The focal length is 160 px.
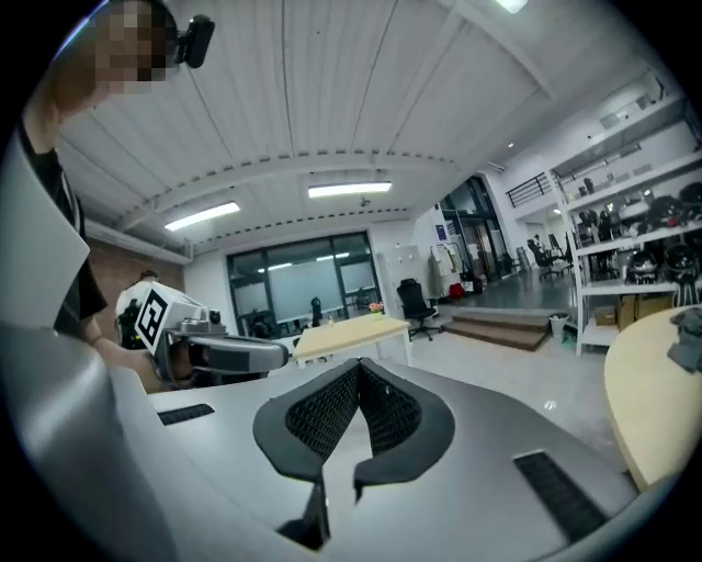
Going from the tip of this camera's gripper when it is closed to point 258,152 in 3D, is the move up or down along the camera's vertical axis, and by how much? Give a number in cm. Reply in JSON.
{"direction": "up", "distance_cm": 151.9}

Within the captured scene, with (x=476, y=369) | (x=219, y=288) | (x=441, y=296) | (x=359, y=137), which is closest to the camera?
(x=476, y=369)

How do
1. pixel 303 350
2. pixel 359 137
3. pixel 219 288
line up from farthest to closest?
pixel 219 288 > pixel 359 137 > pixel 303 350

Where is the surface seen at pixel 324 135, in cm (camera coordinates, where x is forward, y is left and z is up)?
(149.8, 38.5, 162.9)

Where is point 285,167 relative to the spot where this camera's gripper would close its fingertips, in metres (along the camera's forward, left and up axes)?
(1.560, 0.863, 1.402)

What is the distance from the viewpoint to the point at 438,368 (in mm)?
1737

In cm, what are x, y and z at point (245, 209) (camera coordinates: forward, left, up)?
(245.8, 199.8, 124.9)

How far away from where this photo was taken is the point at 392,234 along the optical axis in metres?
4.016

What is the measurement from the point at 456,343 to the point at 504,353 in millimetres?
782

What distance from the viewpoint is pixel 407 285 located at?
3.272m

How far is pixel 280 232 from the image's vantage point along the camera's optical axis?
11.339 ft

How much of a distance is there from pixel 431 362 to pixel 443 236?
367.5 centimetres

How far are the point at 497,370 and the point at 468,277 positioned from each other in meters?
3.450

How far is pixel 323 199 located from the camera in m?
2.872

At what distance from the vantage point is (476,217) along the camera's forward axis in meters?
4.725

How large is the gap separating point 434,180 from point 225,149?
3.393m

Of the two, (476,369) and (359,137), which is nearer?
(476,369)

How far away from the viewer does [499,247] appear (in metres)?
4.756

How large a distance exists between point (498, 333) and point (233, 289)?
5185 millimetres

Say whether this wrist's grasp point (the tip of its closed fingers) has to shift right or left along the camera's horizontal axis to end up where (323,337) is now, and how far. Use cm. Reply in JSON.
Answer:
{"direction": "left", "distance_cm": 33.6}

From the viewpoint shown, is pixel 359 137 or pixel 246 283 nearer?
pixel 359 137

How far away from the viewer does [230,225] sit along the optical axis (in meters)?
2.788

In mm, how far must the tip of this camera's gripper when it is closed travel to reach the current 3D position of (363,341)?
1281

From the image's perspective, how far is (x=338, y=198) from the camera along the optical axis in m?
2.968

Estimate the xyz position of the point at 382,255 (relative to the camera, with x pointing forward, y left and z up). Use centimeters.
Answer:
(347.9, -51.3, 52.4)

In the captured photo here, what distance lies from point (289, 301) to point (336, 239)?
1.882m
